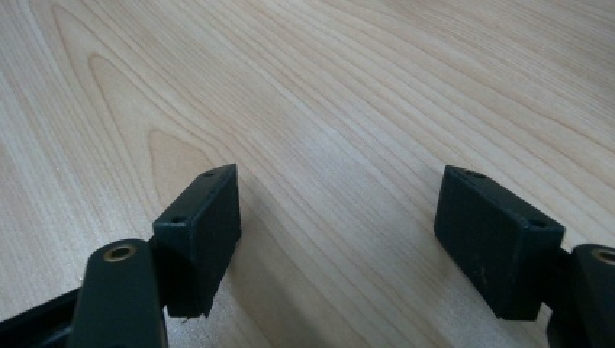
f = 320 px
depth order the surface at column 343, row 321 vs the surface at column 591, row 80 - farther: surface at column 591, row 80
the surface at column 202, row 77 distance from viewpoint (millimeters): 140
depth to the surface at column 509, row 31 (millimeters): 155
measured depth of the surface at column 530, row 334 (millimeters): 86
